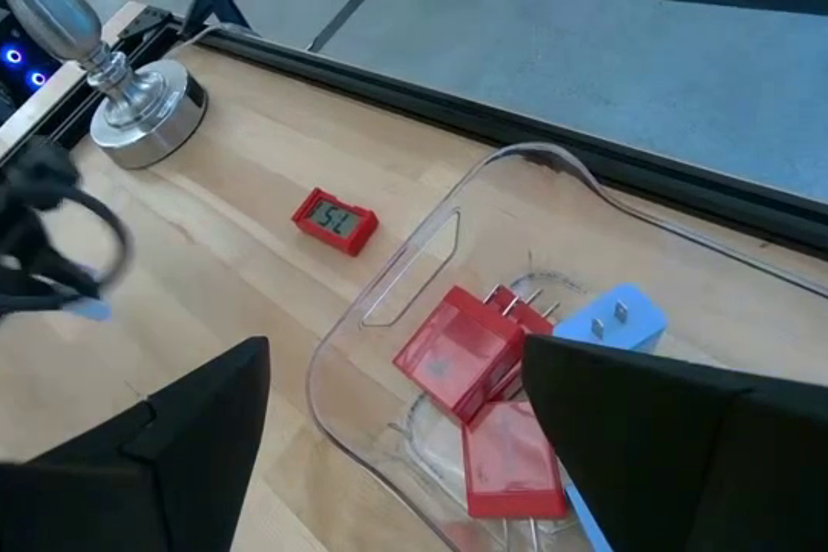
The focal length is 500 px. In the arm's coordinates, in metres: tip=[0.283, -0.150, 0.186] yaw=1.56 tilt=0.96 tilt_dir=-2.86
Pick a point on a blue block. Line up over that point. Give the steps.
Blue block: pixel (621, 322)
Where the gripper would land: (504, 475)
Offset right in the image ≈ 0.065 m
Offset up in the image ≈ 0.060 m
Image right, in the arm's axes = (cos(yaw), sin(yaw)) = (cos(1.56), sin(1.56)) = (0.011, 1.000)
Image up, in the arm's axes = (-sin(yaw), cos(yaw)) = (-1.000, 0.011)
Move = offset right · image right + offset up · image up = 0.065 · (0.011, 1.000) + 0.060 · (-1.000, 0.011) = (-0.059, 0.066) m
Goal = tip + move = (0.283, -0.150) + (-0.059, 0.066) = (0.224, -0.084) m
Distance to move = √((-0.059)² + 0.066²) = 0.089 m
Lined up to begin with (within 0.02 m)? 0.089 ≥ 0.02, so no
